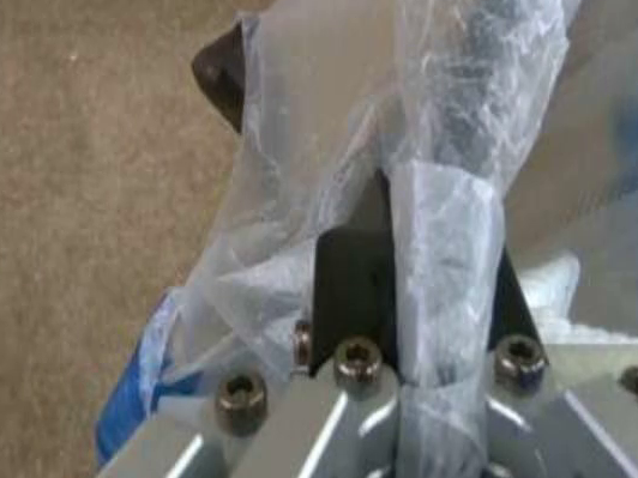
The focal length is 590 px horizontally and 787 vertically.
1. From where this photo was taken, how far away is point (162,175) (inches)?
Somewhere near 19.3in.
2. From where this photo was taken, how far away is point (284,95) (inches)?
Somewhere near 6.9in.
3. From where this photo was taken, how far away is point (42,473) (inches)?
Somewhere near 14.1in.
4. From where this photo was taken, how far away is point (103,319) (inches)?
Somewhere near 16.3in.
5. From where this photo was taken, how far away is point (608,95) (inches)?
Somewhere near 7.1in.
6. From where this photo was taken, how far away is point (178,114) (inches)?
Somewhere near 20.8in.
